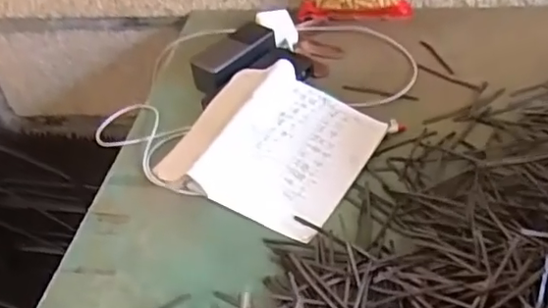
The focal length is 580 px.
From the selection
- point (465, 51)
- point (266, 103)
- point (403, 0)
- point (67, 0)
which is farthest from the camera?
point (67, 0)

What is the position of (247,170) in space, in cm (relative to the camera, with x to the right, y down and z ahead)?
(-3.0, 1.9, 67.7)

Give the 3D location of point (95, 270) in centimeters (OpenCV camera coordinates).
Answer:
(-18.6, 12.1, 60.7)

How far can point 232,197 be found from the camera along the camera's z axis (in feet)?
2.15

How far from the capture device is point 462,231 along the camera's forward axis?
23.13 inches

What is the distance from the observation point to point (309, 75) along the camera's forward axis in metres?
0.83

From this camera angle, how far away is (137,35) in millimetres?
1124

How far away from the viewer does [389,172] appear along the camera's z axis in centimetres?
67.9

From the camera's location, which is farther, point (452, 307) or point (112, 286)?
point (112, 286)

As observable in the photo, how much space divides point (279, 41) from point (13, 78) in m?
0.68

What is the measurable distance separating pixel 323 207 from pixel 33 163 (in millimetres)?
752

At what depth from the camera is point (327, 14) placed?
38.87 inches

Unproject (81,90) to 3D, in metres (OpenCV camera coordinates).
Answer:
(-0.417, -0.137, 1.260)

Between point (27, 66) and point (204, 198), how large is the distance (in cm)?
76.1

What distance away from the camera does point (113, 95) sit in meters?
1.24

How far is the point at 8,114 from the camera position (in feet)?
4.35

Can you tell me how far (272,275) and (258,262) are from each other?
24 mm

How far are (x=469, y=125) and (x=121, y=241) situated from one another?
1.468 feet

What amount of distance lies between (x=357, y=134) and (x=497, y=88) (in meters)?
0.22

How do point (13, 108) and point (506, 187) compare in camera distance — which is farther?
point (13, 108)

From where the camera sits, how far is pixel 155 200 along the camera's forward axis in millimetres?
680

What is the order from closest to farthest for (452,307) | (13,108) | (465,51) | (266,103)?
(452,307) → (266,103) → (465,51) → (13,108)

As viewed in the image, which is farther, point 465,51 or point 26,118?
point 26,118
